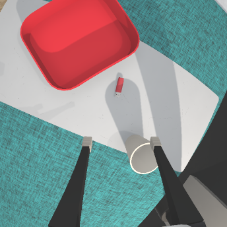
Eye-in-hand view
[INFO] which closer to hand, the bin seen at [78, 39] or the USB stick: the USB stick
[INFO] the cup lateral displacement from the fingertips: 7 cm right
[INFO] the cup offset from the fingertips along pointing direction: 17 cm
